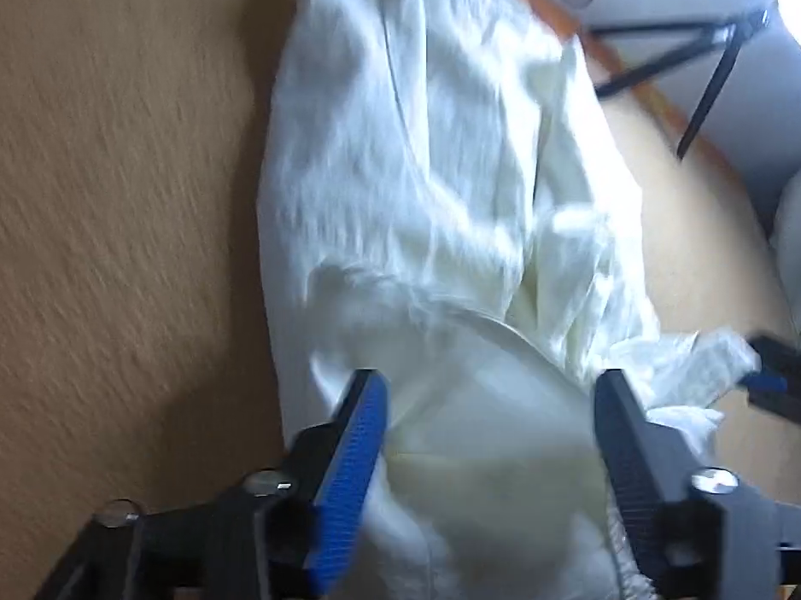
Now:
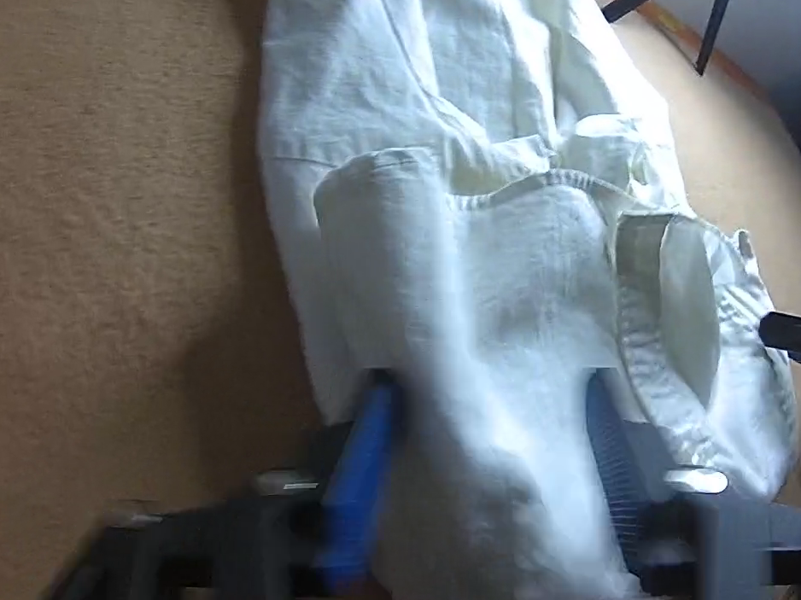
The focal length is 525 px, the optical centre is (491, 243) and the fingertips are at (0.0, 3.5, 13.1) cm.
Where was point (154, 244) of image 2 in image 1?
[152, 286]
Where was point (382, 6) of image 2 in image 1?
[390, 75]
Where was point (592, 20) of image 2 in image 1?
[584, 105]
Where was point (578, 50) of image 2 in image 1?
[565, 138]
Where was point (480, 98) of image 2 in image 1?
[466, 177]
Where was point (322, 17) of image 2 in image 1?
[332, 80]
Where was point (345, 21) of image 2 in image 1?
[353, 88]
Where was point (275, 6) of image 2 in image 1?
[289, 60]
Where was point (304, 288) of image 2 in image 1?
[288, 353]
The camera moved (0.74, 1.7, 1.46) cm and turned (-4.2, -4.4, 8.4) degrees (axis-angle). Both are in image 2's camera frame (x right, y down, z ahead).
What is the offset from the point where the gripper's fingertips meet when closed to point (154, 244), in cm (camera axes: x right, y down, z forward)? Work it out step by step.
Same point in image 1: (152, 286)
Lens distortion: large, but it mostly cancels out here
Corrected for the turn = (152, 286) rotated by (4.2, 4.4, -8.4) degrees = (215, 290)
Shift in x = 215 − 154 = 61 px
Pixels from centre = 215 − 491 = -276 px
Depth = (focal length × move right − pixels from centre × move ahead) / shift = (525 × 0.74 − (-276) × 1.46) / 61 = (388.5 − (-402.96)) / 61 = 791.46 / 61 = 13.0 cm
Right of the camera ≈ -9.8 cm
Down from the camera ≈ 0.0 cm
From the fingertips = (right, down, depth) − fingertips = (-9.8, 0.0, 13.0) − (0.0, 3.5, 13.1) = (-9.8, -3.5, -0.1) cm
Between the fingers? no
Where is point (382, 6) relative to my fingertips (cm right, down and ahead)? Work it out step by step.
Same point in image 1: (390, 75)
Lens distortion: too large to triangulate
Depth ≈ 20.5 cm
Right of the camera ≈ -4.7 cm
Down from the camera ≈ -10.2 cm
From the fingertips = (right, down, depth) − fingertips = (-4.7, -10.2, 20.5) − (0.0, 3.5, 13.1) = (-4.7, -13.7, 7.4) cm
Between the fingers? no
